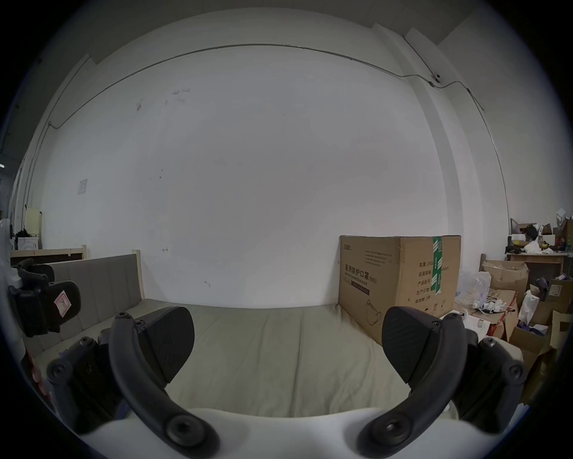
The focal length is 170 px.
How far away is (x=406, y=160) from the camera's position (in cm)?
123.7

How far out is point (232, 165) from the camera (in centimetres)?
109.5

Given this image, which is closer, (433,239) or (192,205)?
(433,239)

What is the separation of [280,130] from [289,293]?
46.64 inches

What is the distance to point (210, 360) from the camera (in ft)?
1.602

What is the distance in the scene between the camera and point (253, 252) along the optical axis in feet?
3.592

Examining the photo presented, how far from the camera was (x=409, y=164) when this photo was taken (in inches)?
48.82

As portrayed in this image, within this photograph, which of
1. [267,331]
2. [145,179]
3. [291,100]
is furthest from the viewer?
[291,100]

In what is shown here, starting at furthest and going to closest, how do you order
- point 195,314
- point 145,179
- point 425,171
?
point 425,171 > point 145,179 > point 195,314

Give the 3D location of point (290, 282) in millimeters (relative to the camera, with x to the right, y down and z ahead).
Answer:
(26, 359, 1114)

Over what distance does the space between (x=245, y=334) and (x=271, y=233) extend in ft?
2.079

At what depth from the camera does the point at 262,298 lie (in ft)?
3.564

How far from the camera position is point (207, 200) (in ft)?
3.509

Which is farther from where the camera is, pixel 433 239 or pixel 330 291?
pixel 330 291

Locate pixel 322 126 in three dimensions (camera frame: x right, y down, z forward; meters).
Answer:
(0.284, -0.820, 1.171)

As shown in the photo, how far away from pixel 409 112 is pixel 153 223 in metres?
2.704

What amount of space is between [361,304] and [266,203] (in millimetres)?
849

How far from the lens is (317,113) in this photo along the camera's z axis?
1170 millimetres

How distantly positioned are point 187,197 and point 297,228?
0.805 meters

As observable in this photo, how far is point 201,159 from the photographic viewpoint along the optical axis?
107.0 cm

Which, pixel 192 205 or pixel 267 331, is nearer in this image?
pixel 267 331

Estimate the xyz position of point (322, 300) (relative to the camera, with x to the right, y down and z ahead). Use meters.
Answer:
(0.256, 0.504, 1.133)

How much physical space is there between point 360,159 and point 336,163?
218 mm
